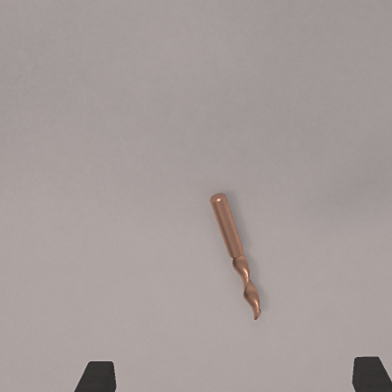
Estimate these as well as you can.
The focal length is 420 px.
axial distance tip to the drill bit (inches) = 4.2
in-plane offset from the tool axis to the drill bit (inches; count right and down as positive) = [0.1, -0.1]
